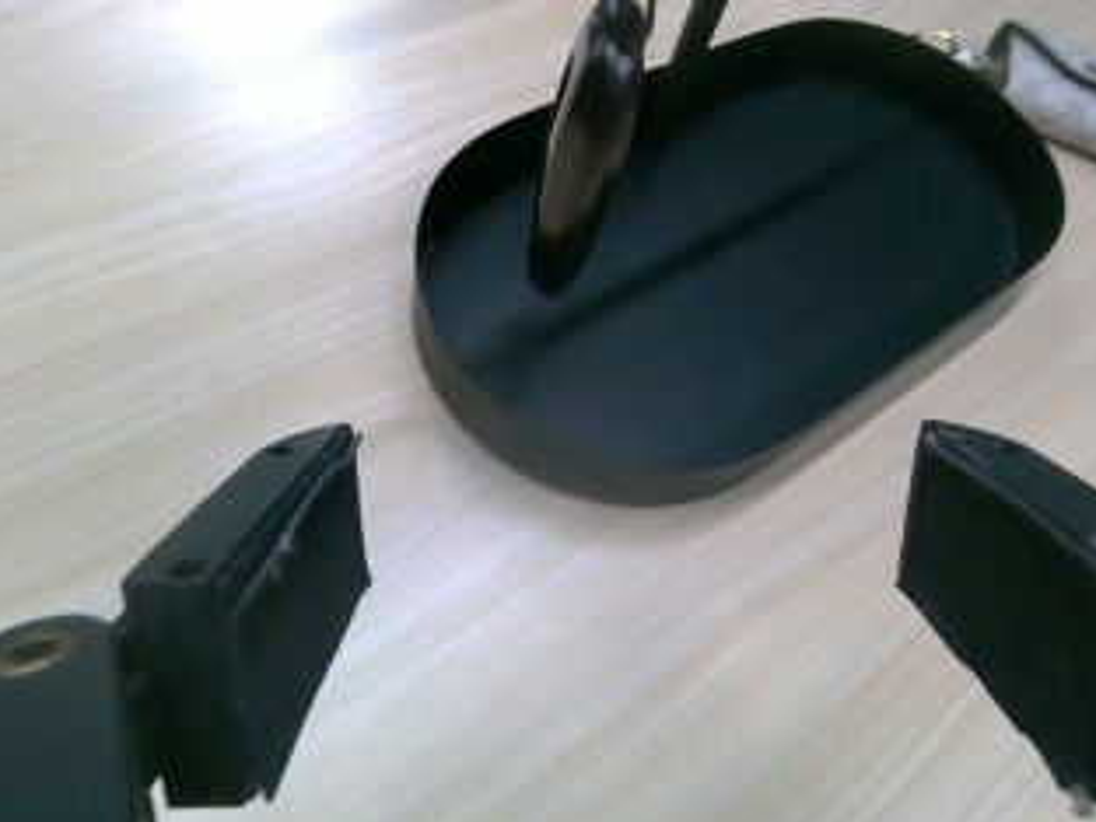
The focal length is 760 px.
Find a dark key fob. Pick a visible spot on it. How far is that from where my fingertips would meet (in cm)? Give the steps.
Where the fingertips would meet: at (625, 470), depth ≈ 11.4 cm
Dark key fob: at (583, 148), depth ≈ 19.4 cm
Ahead = object depth - fingertip depth = 19.4 - 11.4 = 8.0 cm
Right of the fingertips ≈ -0.4 cm
Down from the fingertips ≈ -7.7 cm
Total distance = √(ahead² + right² + down²) = √(8.0² + (-0.4)² + (-7.7)²) = 11.1 cm
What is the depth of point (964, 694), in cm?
23.6
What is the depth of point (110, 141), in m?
0.28
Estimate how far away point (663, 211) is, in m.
0.31
